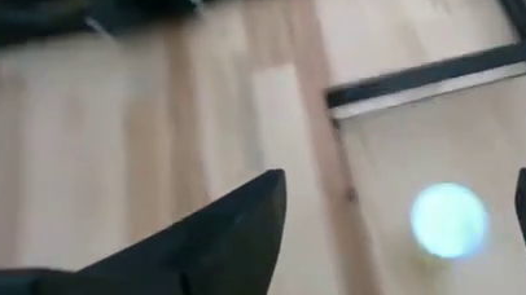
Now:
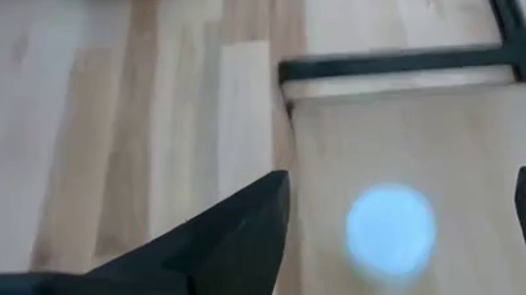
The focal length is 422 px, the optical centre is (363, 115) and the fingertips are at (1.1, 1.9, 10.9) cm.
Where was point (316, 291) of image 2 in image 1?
[392, 285]
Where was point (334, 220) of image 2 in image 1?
[398, 221]
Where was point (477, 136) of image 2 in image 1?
[505, 128]
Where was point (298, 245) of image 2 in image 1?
[367, 245]
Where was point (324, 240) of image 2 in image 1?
[391, 239]
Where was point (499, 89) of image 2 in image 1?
[517, 81]
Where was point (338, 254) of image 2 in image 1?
[408, 250]
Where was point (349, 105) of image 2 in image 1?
[387, 116]
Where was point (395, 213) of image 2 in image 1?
[450, 209]
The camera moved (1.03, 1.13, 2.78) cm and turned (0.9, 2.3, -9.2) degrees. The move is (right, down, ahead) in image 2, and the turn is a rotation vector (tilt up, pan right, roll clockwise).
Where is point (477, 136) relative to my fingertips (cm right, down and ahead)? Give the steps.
Same point in image 1: (505, 128)
Lens distortion: small
With the camera's turn undone = (505, 128) rotated by (-0.9, -2.3, 9.2) degrees = (482, 155)
Shift in y = 155 - 136 = 19 px
Pixels from centre = 155 - 115 = 40 px
Depth = (focal length · move down - pixels from centre · move ahead) / shift = (422 · 1.13 - 40 · 2.78) / 19 = (476.86 - 111.2) / 19 = 365.66 / 19 = 19.2 cm
Right of the camera = (x - centre x) · depth / focal length = (477 - 363) · 19.2 / 422 = 5.2 cm
Down from the camera = (y - centre y) · depth / focal length = (136 - 115) · 19.2 / 422 = 1.0 cm
From the fingertips = (right, down, depth) - fingertips = (5.2, 1.0, 19.2) - (1.1, 1.9, 10.9) = (4.1, -0.9, 8.3) cm
If I closed now, would that point be between the fingertips? no
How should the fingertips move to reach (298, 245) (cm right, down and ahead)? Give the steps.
Same point in image 1: (367, 245)
Lens distortion: small
With the camera's turn undone = (367, 245) rotated by (-0.9, -2.3, 9.2) degrees = (329, 250)
Shift in x = 329 - 298 = 31 px
Pixels from centre = 329 - 363 = -34 px
Depth = (focal length · move right - pixels from centre · move ahead) / shift = (422 · 1.03 - (-34) · 2.78) / 31 = (434.66 - (-94.52)) / 31 = 529.18 / 31 = 17.1 cm
Right of the camera = (x - centre x) · depth / focal length = (298 - 363) · 17.1 / 422 = -2.6 cm
Down from the camera = (y - centre y) · depth / focal length = (245 - 115) · 17.1 / 422 = 5.3 cm
From the fingertips = (right, down, depth) - fingertips = (-2.6, 5.3, 17.1) - (1.1, 1.9, 10.9) = (-3.7, 3.4, 6.2) cm
If I closed now, would that point be between the fingertips? no
